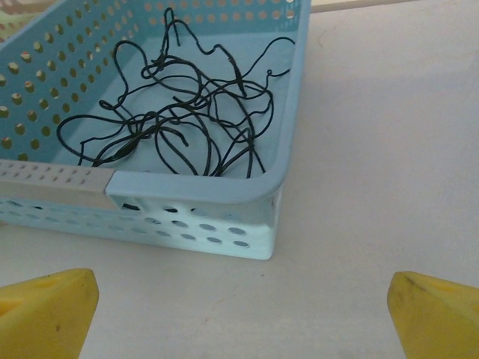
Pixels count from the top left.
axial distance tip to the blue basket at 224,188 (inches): 0.8
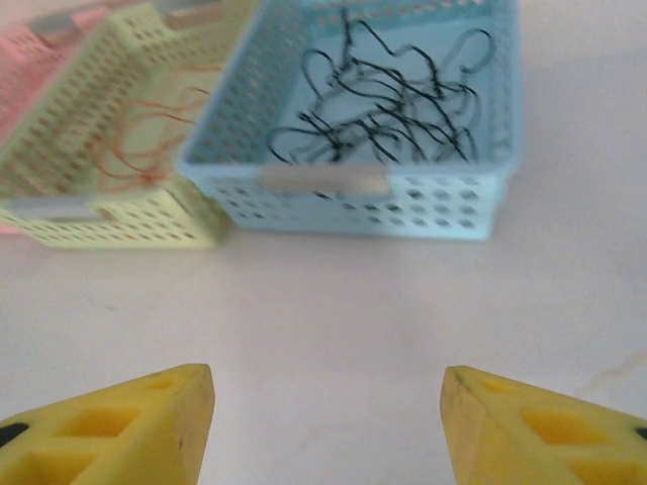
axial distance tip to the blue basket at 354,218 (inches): 7.0
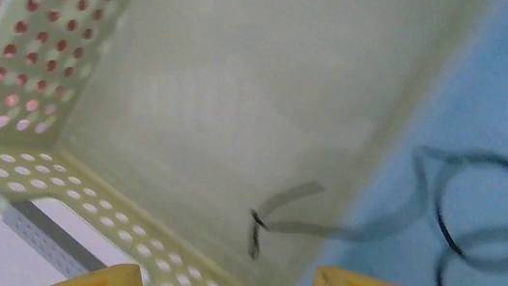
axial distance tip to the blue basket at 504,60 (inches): 5.0
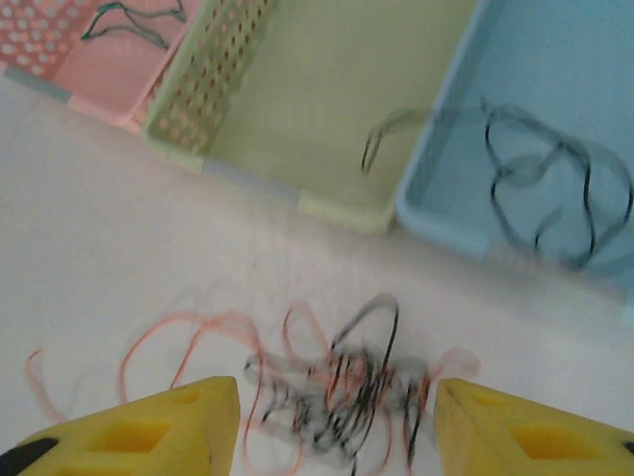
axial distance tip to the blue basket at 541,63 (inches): 12.4
